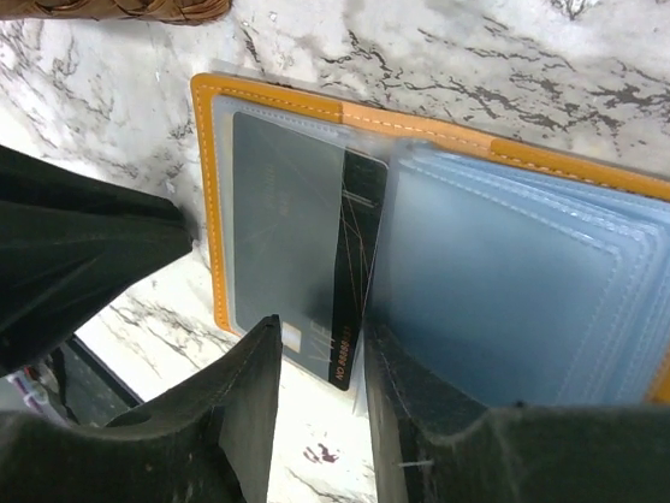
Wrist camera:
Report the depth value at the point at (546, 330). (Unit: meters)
0.109 meters
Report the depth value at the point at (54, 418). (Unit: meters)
0.470 meters
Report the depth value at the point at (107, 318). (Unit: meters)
0.299 meters
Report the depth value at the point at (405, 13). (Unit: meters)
0.114 meters
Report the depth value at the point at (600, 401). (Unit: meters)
0.105 meters
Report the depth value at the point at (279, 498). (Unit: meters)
0.244 meters
